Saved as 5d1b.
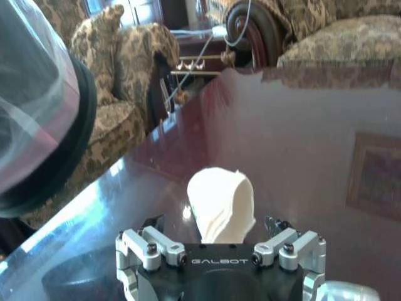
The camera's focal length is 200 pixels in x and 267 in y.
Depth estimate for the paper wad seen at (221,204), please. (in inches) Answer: 9.0in
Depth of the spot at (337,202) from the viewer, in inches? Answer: 11.5in
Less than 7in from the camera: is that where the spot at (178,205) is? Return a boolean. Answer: False
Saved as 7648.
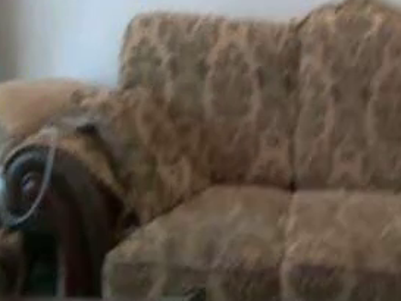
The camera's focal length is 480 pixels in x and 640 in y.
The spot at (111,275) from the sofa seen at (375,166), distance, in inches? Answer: 41.5in
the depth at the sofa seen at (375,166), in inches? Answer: 73.0in
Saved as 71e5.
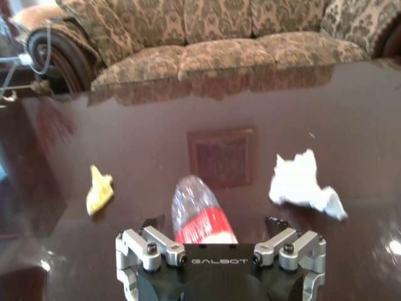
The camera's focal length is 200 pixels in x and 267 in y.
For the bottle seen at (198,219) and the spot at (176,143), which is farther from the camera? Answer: The spot at (176,143)
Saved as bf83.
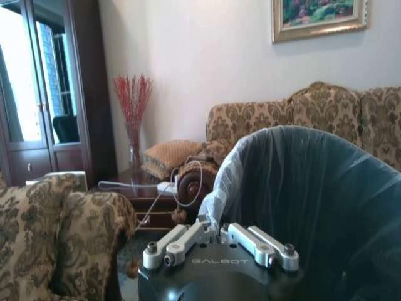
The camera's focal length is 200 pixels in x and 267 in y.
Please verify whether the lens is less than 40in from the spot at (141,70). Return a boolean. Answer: False
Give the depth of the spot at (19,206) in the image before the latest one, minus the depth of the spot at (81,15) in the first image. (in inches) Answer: -35.6in
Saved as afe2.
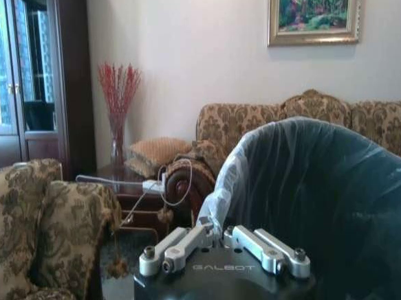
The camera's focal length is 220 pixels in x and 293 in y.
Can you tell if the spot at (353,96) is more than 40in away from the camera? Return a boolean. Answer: True
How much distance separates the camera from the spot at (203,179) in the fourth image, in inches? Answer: 50.4in
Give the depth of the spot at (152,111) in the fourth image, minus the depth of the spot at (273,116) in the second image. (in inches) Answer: 12.4in
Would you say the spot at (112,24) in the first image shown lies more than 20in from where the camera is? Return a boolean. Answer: True
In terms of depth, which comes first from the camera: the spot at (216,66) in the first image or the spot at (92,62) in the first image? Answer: The spot at (92,62) in the first image
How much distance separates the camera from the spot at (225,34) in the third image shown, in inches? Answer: 64.6in
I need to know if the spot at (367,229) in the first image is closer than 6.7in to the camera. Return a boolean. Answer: False
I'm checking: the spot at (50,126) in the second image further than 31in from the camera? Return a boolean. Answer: True
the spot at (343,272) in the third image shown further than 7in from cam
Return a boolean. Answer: True
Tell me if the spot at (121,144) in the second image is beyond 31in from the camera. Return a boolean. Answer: True
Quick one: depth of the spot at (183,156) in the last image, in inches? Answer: 61.8in
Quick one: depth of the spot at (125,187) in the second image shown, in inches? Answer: 63.9in
